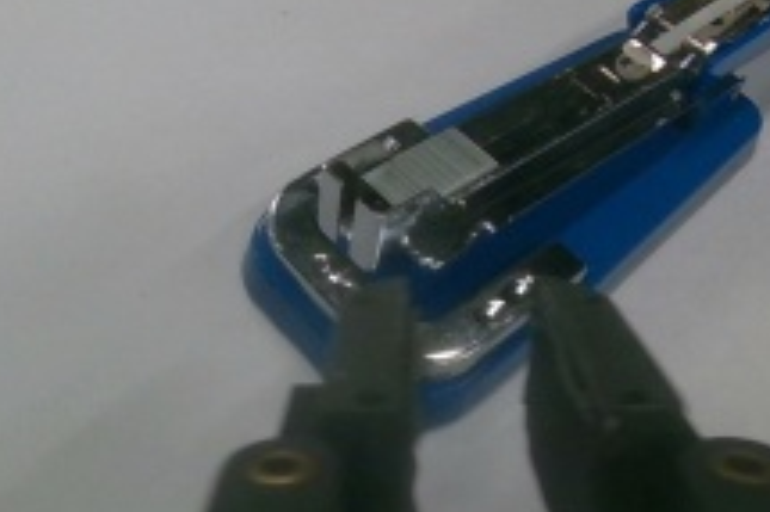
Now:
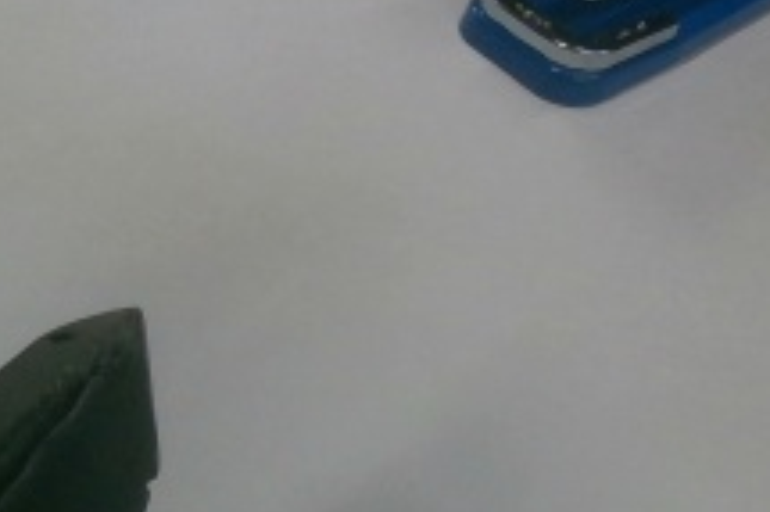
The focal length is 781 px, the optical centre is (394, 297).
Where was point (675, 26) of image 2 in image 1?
[579, 273]
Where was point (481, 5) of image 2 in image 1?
[267, 240]
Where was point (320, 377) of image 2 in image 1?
out of view
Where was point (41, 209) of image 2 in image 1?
out of view
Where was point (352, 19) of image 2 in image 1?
[66, 266]
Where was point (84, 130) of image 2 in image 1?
out of view
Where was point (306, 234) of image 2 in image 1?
out of view
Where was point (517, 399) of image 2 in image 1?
out of view
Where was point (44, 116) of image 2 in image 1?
out of view
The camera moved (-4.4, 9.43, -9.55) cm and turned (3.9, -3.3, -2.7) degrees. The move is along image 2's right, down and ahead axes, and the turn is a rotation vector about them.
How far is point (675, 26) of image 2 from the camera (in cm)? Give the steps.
In image 1: (579, 273)
Lens distortion: small
With the camera's turn undone = (579, 273) rotated by (-3.9, 3.3, 2.7) degrees = (627, 336)
Parallax in y = 336 - 26 = 310 px
Pixels from centre = 336 - 297 = 39 px
Depth = (focal length * move down - pixels from centre * move ahead) / parallax = (781 * 9.43 - 39 * (-9.55)) / 310 = (7364.83 - (-372.45)) / 310 = 7737.28 / 310 = 25.0 cm
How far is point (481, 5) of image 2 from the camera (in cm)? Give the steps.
In image 1: (267, 240)
Lens distortion: small
With the camera's turn undone = (267, 240) rotated by (-3.9, 3.3, 2.7) degrees = (315, 289)
Parallax in y = 289 - 5 = 284 px
Pixels from centre = 289 - 297 = -8 px
Depth = (focal length * move down - pixels from centre * move ahead) / parallax = (781 * 9.43 - (-8) * (-9.55)) / 284 = (7364.83 - 76.4) / 284 = 7288.43 / 284 = 25.7 cm
